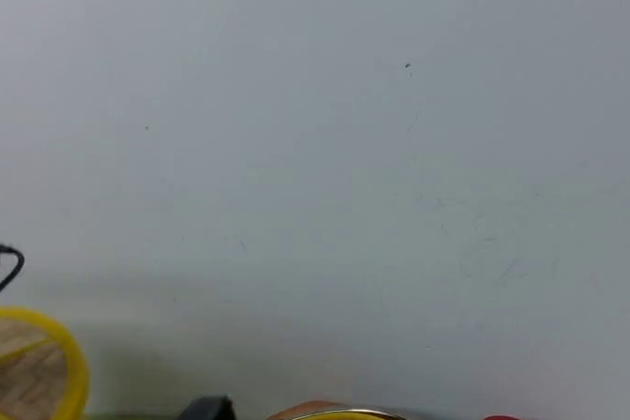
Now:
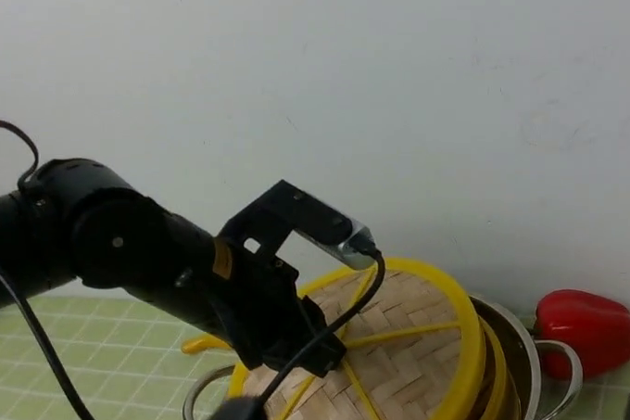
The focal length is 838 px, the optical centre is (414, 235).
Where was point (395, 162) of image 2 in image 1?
[341, 287]
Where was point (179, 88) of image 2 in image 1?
[137, 208]
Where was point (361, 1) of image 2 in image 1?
[318, 139]
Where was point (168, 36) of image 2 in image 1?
[131, 160]
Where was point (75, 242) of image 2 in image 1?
moved
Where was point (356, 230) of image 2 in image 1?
moved
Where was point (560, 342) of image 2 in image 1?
out of view
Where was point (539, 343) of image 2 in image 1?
out of view
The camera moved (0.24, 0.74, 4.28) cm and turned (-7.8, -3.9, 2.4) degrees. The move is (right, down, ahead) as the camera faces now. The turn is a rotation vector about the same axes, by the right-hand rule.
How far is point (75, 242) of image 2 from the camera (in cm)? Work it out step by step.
Match in image 1: it moved, so can't triangulate
Depth by eye ≈ 45.3 cm
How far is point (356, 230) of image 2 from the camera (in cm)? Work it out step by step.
Match in image 1: it moved, so can't triangulate
Depth by eye ≈ 60.2 cm
